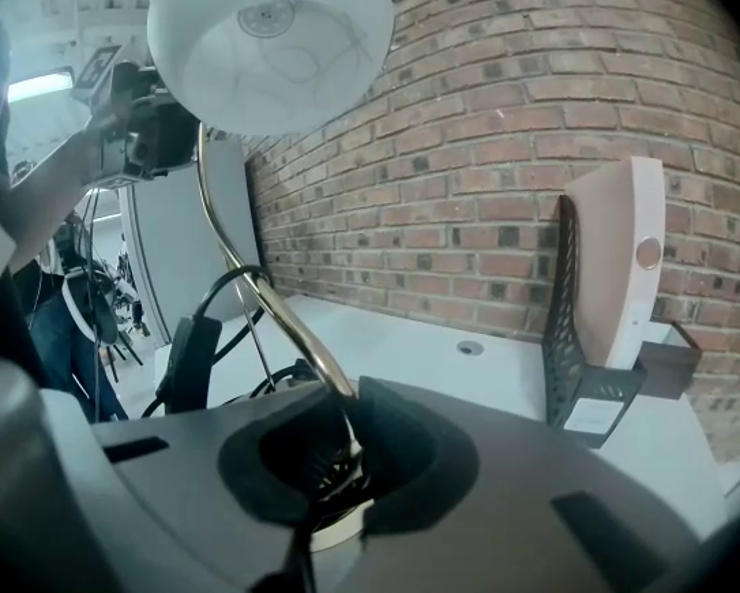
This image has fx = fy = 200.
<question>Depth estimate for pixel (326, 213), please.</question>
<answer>It's about 63.8 centimeters away.</answer>
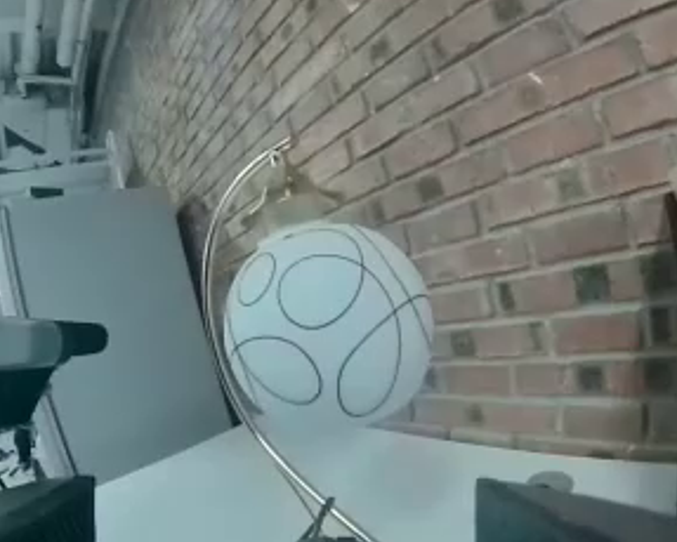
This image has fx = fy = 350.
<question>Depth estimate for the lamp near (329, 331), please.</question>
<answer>It's about 16.6 centimeters away.</answer>
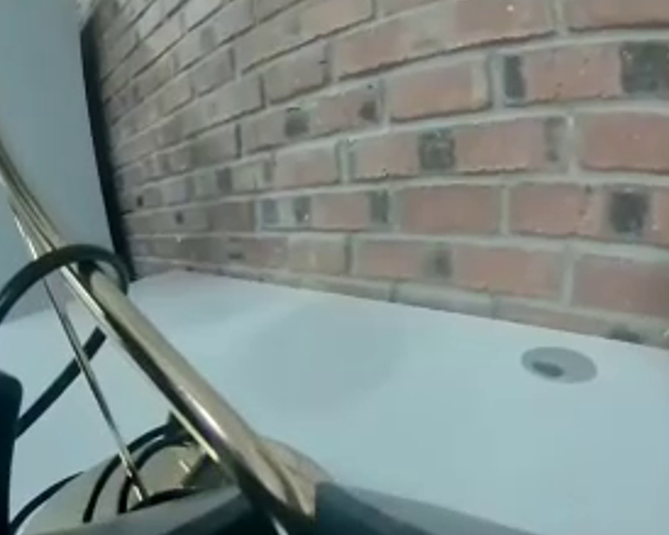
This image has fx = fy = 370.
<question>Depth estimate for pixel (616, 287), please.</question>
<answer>It's about 28.3 centimeters away.</answer>
